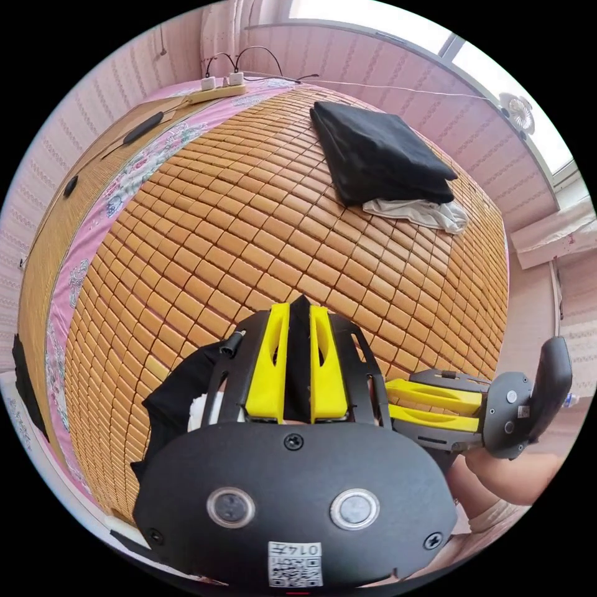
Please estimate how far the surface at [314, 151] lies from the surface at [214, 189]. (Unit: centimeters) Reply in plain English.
Estimated: 22.9 cm.
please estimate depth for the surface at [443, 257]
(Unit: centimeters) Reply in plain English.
About 29.9 cm from the camera.
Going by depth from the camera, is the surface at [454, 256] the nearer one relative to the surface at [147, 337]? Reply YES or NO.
NO.
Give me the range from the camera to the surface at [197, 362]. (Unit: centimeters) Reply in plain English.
Its depth is about 20.7 cm.
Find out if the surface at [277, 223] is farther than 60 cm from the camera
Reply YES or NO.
NO.
